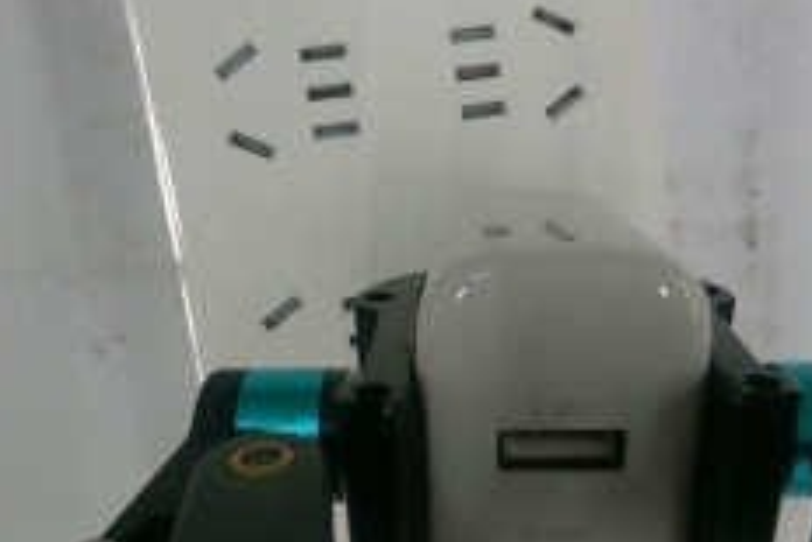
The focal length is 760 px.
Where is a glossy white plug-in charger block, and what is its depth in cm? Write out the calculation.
Position in the image: (565, 319)
Endpoints: (432, 433), (694, 433)
Size in pixels = 694 − 432 = 262 px
Physical size ≈ 3.1 cm
Distance = focal length × physical size / size in pixels = 760 × 3.1 / 262 = 9.0 cm
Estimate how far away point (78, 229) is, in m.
0.153
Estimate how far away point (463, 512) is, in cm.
9.3
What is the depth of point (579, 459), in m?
0.091
